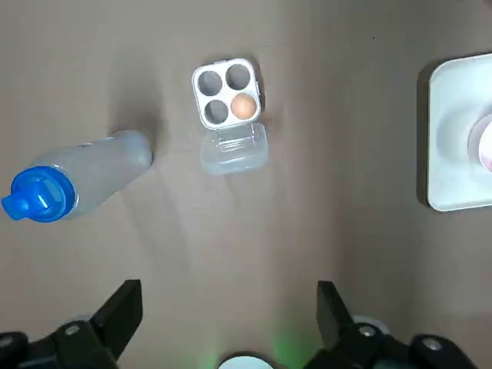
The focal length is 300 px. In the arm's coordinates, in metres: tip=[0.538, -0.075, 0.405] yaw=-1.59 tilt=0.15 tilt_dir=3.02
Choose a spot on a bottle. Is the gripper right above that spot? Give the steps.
Bottle: pixel (84, 173)
Going straight down, the gripper lands at: (247, 170)
Gap right in the image: about -0.192 m
Gap up in the image: about 0.014 m
Image right, in the arm's axes = (cos(yaw), sin(yaw)) = (cos(-1.59), sin(-1.59)) = (-0.019, -1.000)
Image up, in the arm's axes = (-sin(yaw), cos(yaw)) = (1.000, -0.019)
Move = gap right * image right + gap up * image up = -0.192 * (-0.019, -1.000) + 0.014 * (1.000, -0.019) = (0.018, 0.192) m
Target = tip + move = (0.538, -0.075) + (0.018, 0.192) = (0.556, 0.117) m
Distance to move = sqrt(0.018^2 + 0.192^2) = 0.193 m
Lined up (within 0.02 m)? 0.193 >= 0.02, so no
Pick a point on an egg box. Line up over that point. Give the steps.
Egg box: pixel (223, 97)
Going straight down, the gripper lands at: (247, 170)
Gap right in the image: about -0.043 m
Gap up in the image: about 0.104 m
Image right, in the arm's axes = (cos(yaw), sin(yaw)) = (cos(-1.59), sin(-1.59)) = (-0.019, -1.000)
Image up, in the arm's axes = (-sin(yaw), cos(yaw)) = (1.000, -0.019)
Move = gap right * image right + gap up * image up = -0.043 * (-0.019, -1.000) + 0.104 * (1.000, -0.019) = (0.105, 0.041) m
Target = tip + move = (0.538, -0.075) + (0.105, 0.041) = (0.643, -0.034) m
Distance to move = sqrt(0.105^2 + 0.041^2) = 0.113 m
Lined up before the move (within 0.02 m)? 0.113 >= 0.02, so no
